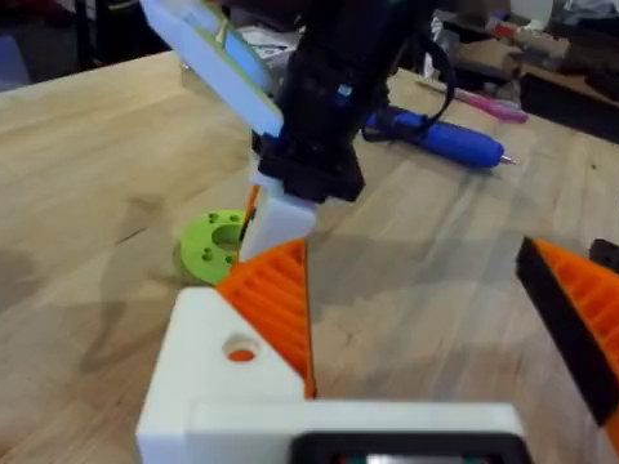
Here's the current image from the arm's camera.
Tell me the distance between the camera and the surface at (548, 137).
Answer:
80.8 cm.
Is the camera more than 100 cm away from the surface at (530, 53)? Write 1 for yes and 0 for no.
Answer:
1
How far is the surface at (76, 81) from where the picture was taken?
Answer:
64.0 cm.
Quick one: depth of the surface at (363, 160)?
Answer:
61.6 cm.
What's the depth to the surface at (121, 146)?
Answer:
53.0 cm.
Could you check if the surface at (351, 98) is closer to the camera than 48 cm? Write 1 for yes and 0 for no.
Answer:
1
